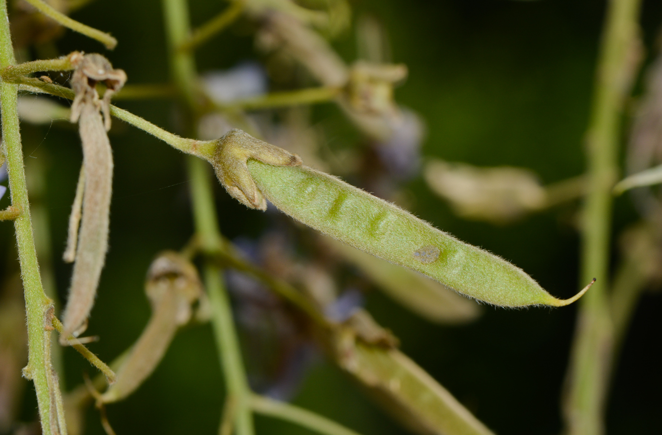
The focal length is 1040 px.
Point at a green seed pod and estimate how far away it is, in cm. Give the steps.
Pixel: (371, 222)
Edges: (218, 151), (564, 304)
Apparent span = sqrt((564 - 218)**2 + (304 - 151)**2) = 378 px
True span ~ 3.7 cm
Distance = focal length * true span / apparent span = 1040 * 3.7 / 378 = 10.2 cm
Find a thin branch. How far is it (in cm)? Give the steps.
Pixel: (127, 117)
Edges: (16, 78), (213, 153)
Apparent span = sqrt((213 - 16)**2 + (153 - 78)**2) = 211 px
True span ~ 2.0 cm
Distance = focal length * true span / apparent span = 1040 * 2.0 / 211 = 9.9 cm
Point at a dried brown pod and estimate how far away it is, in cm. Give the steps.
Pixel: (92, 183)
Edges: (80, 332), (98, 56)
Apparent span = sqrt((98 - 80)**2 + (332 - 56)**2) = 277 px
True span ~ 2.6 cm
Distance = focal length * true span / apparent span = 1040 * 2.6 / 277 = 9.8 cm
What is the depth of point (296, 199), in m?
0.10
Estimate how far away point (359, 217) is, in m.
0.10
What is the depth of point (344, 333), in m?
0.14
